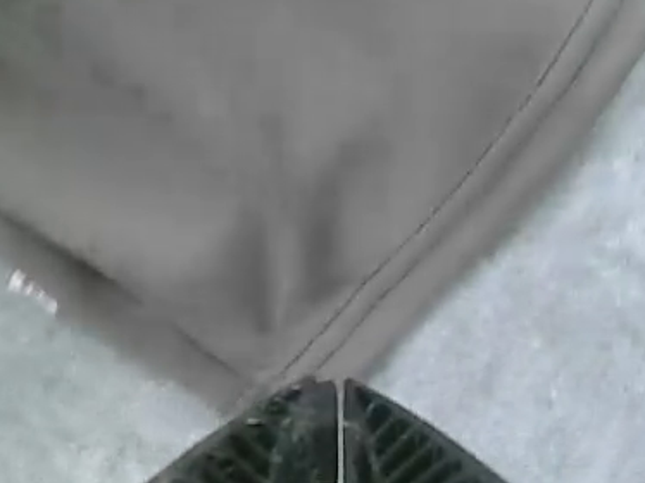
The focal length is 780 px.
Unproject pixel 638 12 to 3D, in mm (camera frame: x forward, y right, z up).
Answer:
(205, 83, 60)

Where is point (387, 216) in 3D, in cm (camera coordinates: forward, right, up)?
(21.6, 1.8, 0.7)

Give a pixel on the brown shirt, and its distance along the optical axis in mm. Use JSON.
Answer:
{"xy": [238, 118], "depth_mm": 212}

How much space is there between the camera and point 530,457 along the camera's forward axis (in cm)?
22.9

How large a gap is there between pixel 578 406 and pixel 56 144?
164 mm

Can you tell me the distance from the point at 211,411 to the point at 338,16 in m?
0.115

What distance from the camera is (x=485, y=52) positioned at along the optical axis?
0.208 m

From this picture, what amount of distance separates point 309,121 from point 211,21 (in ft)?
0.114

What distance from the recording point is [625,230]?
0.216 meters

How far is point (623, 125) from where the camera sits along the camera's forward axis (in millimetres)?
211

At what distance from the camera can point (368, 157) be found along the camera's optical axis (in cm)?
21.3

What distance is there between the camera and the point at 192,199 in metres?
0.217

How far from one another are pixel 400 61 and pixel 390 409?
0.113 metres

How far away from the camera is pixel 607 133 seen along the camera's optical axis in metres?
0.211

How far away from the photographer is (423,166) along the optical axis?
0.700 feet
